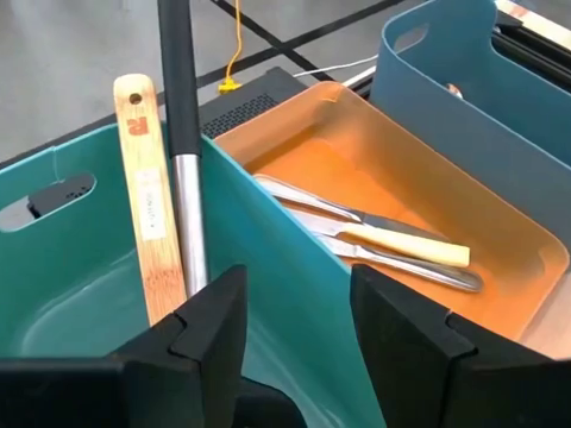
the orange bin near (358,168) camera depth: 40.4 cm
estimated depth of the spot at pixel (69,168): 22.4 cm
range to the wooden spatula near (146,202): 20.5 cm
